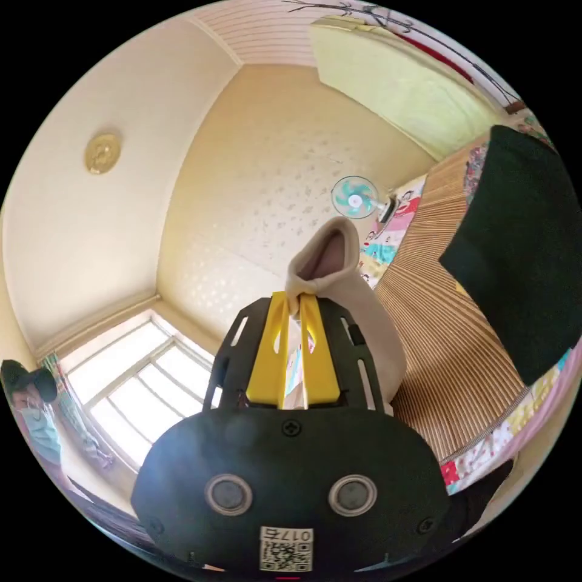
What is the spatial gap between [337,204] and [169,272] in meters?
2.744

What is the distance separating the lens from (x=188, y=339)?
2395 millimetres

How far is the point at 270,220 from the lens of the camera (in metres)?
1.851

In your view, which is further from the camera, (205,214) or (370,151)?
(205,214)

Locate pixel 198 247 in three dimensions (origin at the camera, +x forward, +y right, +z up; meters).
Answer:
(2.176, -1.282, 0.697)

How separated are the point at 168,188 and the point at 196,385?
2969 mm

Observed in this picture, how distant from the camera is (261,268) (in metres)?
2.062

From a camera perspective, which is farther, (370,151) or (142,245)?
(142,245)

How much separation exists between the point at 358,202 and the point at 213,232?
1.797m

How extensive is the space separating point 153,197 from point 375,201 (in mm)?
2843

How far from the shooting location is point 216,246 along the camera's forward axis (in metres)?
2.111

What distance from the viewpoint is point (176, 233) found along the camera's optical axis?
219.9 cm

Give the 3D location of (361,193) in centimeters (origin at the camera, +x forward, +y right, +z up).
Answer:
(123.5, 63.2, 88.0)

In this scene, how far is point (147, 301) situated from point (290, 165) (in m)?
3.081

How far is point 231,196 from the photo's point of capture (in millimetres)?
1847

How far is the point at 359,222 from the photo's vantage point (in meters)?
1.638

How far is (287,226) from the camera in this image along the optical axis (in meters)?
1.830

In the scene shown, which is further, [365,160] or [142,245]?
[142,245]

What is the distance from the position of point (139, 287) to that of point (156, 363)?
54.54 inches

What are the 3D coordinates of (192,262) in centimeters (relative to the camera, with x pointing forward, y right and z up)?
(228.7, -143.7, 49.6)

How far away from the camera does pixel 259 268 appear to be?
2069 mm
